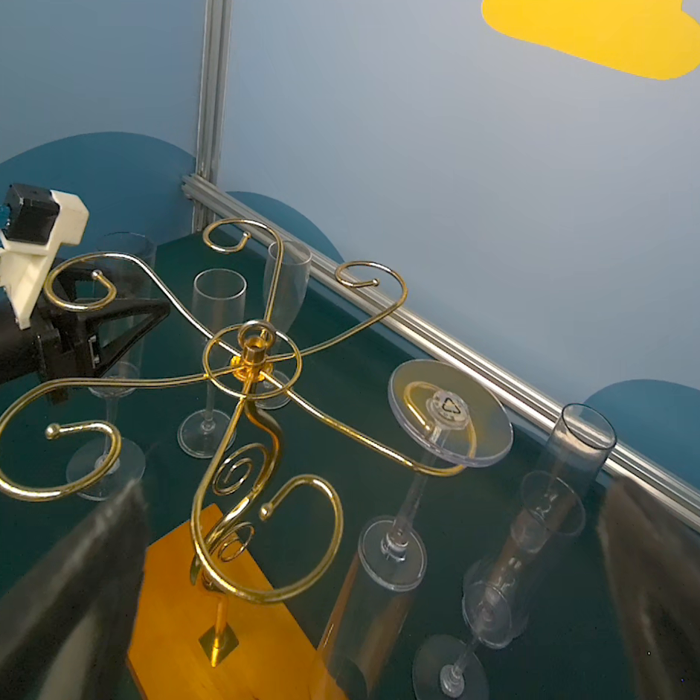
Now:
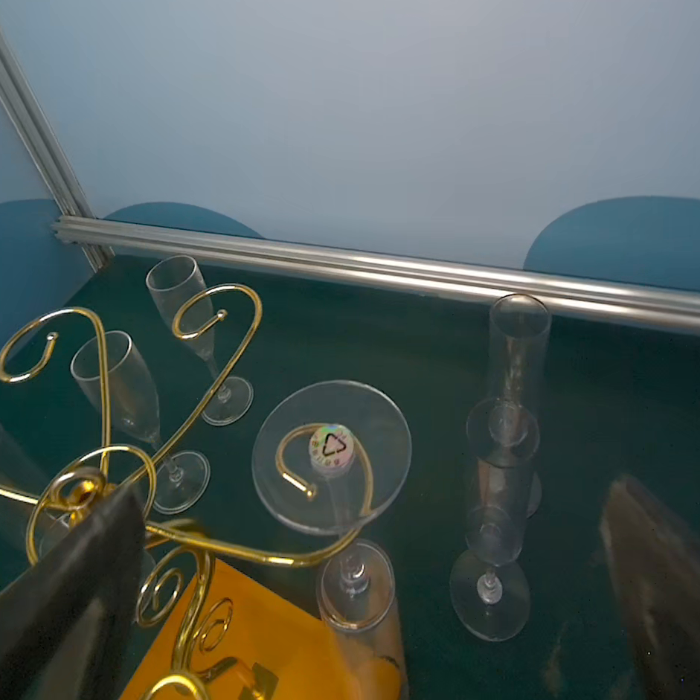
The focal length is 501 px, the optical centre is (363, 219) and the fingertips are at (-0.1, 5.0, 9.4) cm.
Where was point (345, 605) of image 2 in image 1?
[381, 565]
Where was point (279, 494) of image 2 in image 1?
[405, 415]
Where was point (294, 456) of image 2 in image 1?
[417, 398]
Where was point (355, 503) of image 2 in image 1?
[459, 451]
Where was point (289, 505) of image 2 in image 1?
[411, 426]
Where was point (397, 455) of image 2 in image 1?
[498, 440]
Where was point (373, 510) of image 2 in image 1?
[477, 458]
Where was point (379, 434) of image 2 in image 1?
[485, 421]
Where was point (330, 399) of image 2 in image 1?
[451, 378]
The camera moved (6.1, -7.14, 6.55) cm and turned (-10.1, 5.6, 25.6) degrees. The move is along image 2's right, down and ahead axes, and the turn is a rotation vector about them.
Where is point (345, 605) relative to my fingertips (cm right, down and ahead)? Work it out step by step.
In image 1: (381, 565)
Lens distortion: small
Without the rotation = (381, 565) rotated by (10.1, -5.6, -25.6) degrees = (449, 421)
Disparity in y = 421 - 605 = -184 px
Pixels from centre = 421 - 219 = 202 px
Depth = (focal length · move down - pixels from centre · move ahead) / disparity = (501 · (-7.14) - 202 · 6.55) / (-184) = (-3577.14 - 1323.1) / (-184) = -4900.24 / (-184) = 26.6 cm
Right of the camera ≈ -1.0 cm
Down from the camera ≈ 19.2 cm
From the fingertips = (right, down, depth) - fingertips = (-1.0, 19.2, 26.6) - (-0.1, 5.0, 9.4) = (-0.9, 14.2, 17.2) cm
If I closed now, would that point be between the fingertips? no
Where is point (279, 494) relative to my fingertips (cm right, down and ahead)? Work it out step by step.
In image 1: (405, 415)
Lens distortion: small
Without the rotation = (405, 415) rotated by (10.1, -5.6, -25.6) degrees = (414, 296)
Disparity in y = 296 - 494 = -198 px
Pixels from centre = 296 - 219 = 77 px
Depth = (focal length · move down - pixels from centre · move ahead) / disparity = (501 · (-7.14) - 77 · 6.55) / (-198) = (-3577.14 - 504.35) / (-198) = -4081.49 / (-198) = 20.6 cm
Right of the camera ≈ -3.5 cm
Down from the camera ≈ 10.6 cm
From the fingertips = (right, down, depth) - fingertips = (-3.5, 10.6, 20.6) - (-0.1, 5.0, 9.4) = (-3.4, 5.6, 11.2) cm
If I closed now, would that point be between the fingertips? no
